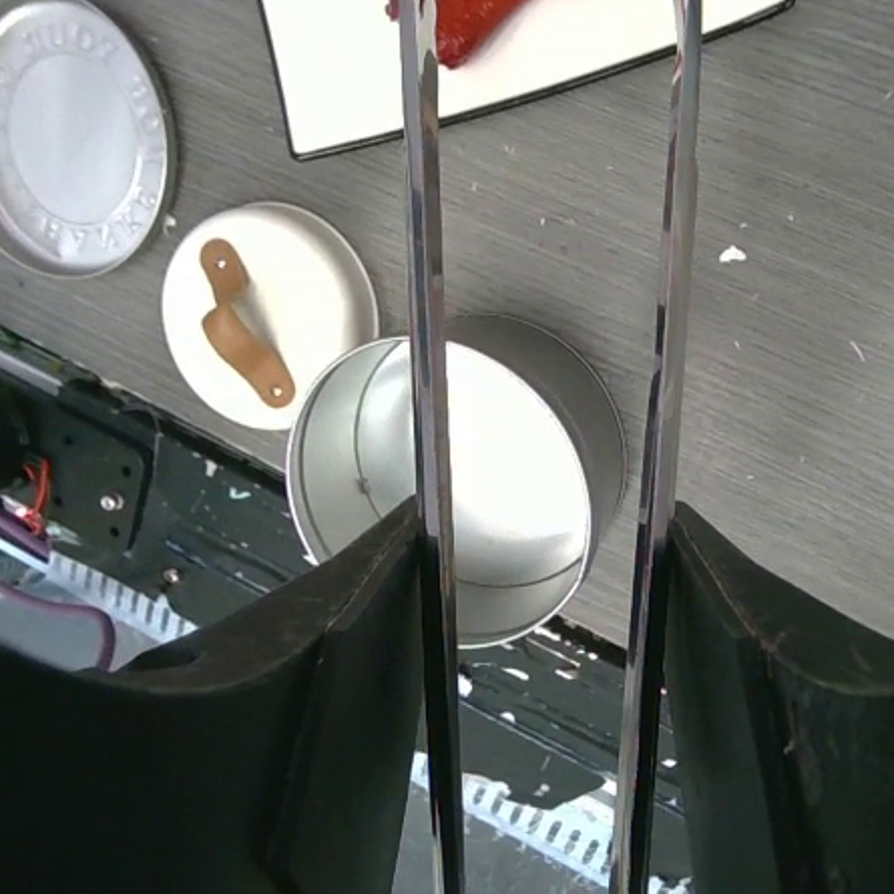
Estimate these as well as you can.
How far left/right must the TCP travel to sit in line with the white plate at x=312, y=302? -> left: 4.3 inches
You're trying to reach the steel disc lid at x=57, y=135. Move left or right? -> left
Estimate how far the brown strap at x=244, y=352 sits to the left or right of the gripper tips. -> left: 5.5 inches
What's the along-axis gap between the gripper tips and the brown strap at x=244, y=352? -> 6.7 inches
